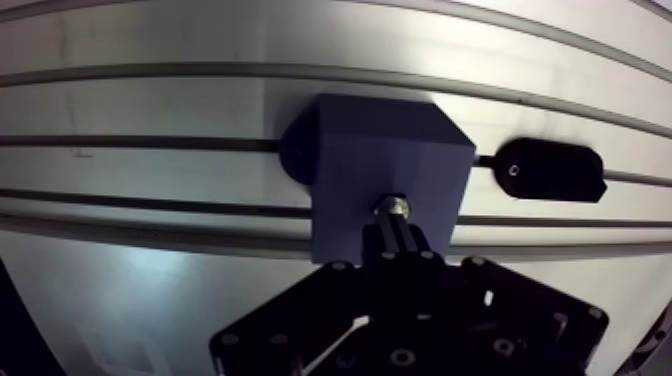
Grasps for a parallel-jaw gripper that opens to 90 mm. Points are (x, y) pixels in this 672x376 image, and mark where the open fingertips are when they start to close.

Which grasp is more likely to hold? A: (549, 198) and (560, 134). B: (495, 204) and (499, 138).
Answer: A

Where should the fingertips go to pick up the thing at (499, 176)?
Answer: [[549, 209], [559, 120]]

